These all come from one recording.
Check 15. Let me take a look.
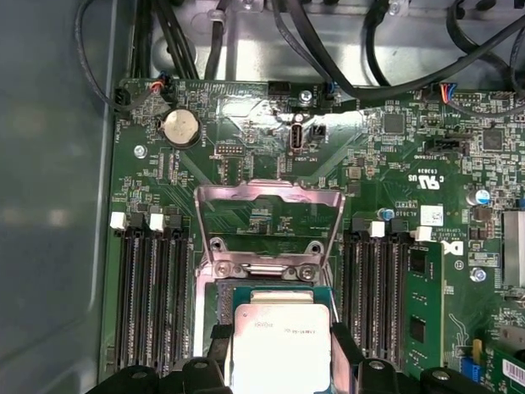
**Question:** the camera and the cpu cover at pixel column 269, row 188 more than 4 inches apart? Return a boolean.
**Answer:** true

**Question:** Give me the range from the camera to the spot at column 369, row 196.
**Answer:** 7.6 inches

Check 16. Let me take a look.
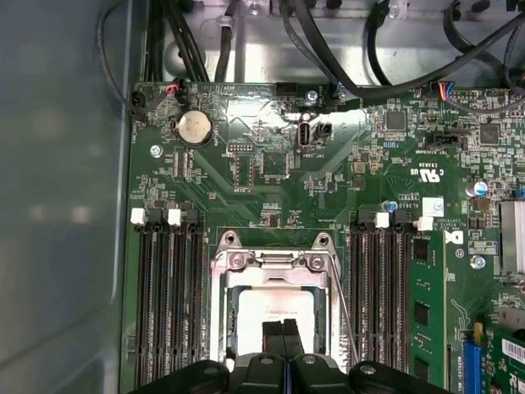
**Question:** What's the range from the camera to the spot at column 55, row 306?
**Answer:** 5.4 inches

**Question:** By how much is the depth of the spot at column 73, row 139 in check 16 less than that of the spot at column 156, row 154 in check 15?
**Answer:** 1.7 inches

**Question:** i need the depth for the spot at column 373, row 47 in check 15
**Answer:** 8.2 inches

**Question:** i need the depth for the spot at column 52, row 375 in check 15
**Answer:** 5.9 inches

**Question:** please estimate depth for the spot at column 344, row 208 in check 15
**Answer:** 7.5 inches

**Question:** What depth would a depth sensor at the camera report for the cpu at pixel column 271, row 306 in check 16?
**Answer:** 7.5 inches

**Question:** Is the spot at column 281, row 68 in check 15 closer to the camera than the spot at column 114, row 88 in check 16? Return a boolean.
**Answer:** false

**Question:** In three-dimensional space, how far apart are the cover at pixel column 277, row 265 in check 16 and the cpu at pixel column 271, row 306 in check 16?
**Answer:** 0.9 inches

